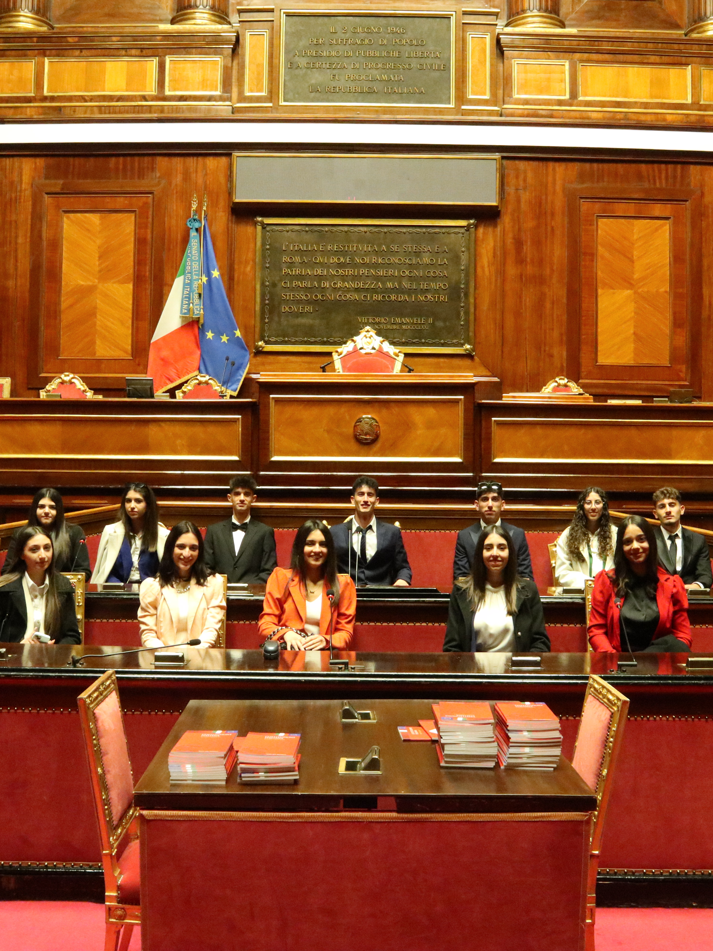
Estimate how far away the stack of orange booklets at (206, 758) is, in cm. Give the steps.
Edges: (167, 757), (235, 757)
Actual size ≈ 15.2 cm
Size in pixels = 235 - 167 = 68 px
Focal length ≈ 930 px
Distance = focal length * actual size / size in pixels = 930 * 15.2 / 68 = 207.9 cm
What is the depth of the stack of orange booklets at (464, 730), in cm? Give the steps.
Edges: (464, 701), (464, 767)
Actual size ≈ 15.5 cm
Size in pixels = 767 - 701 = 66 px
Distance = focal length * actual size / size in pixels = 930 * 15.5 / 66 = 218.4 cm
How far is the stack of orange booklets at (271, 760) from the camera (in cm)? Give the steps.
Edges: (237, 757), (299, 757)
Actual size ≈ 14.0 cm
Size in pixels = 299 - 237 = 62 px
Distance = focal length * actual size / size in pixels = 930 * 14.0 / 62 = 210.0 cm
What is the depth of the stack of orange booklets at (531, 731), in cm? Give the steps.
Edges: (495, 735), (561, 735)
Actual size ≈ 15.7 cm
Size in pixels = 561 - 495 = 66 px
Distance = focal length * actual size / size in pixels = 930 * 15.7 / 66 = 221.2 cm
